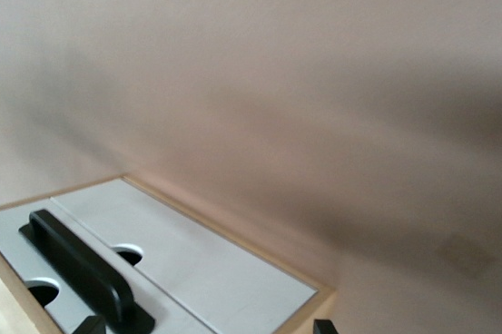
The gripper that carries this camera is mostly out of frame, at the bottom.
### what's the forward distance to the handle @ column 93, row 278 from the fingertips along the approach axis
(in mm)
About 123 millimetres.

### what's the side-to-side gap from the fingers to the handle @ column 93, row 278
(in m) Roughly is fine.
It comes to 0.10 metres to the left.

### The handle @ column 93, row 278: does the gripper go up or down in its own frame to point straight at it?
It's down.

